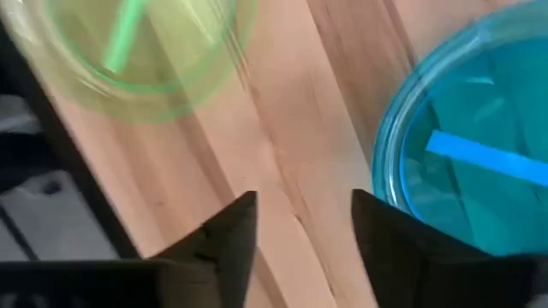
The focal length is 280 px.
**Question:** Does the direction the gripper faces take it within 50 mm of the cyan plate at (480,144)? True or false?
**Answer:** False

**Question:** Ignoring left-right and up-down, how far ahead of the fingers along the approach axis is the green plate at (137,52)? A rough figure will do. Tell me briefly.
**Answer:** 85 mm forward.

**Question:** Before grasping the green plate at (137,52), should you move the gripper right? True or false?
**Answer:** False

